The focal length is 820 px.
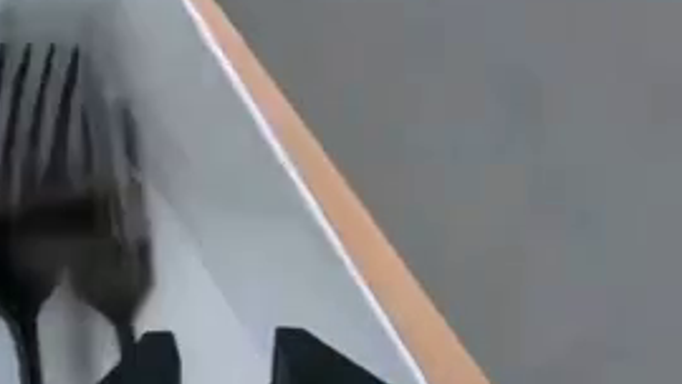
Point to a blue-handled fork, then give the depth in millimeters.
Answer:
[29,266], 197 millimeters

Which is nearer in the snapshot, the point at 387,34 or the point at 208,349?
the point at 208,349

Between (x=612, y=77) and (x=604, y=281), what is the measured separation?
306mm

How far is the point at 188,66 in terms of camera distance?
0.494 ft

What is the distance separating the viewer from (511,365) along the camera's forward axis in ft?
4.055

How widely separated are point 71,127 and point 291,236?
6.9 centimetres

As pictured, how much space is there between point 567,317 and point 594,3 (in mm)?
471

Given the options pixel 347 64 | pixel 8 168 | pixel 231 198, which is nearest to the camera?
pixel 231 198

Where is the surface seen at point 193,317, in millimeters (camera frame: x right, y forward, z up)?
(-40, 217, -34)

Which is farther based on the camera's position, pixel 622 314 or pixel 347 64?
pixel 622 314

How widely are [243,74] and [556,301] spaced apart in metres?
1.114

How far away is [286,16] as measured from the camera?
116.3 cm

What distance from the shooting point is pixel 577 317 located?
1283mm

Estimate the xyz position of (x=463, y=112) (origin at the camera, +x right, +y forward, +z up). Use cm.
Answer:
(16.6, 124.8, 11.3)

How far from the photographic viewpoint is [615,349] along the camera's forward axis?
130.1 centimetres

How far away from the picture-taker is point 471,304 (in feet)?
4.010

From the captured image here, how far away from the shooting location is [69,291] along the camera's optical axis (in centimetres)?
20.3

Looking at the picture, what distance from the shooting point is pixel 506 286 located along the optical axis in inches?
49.04
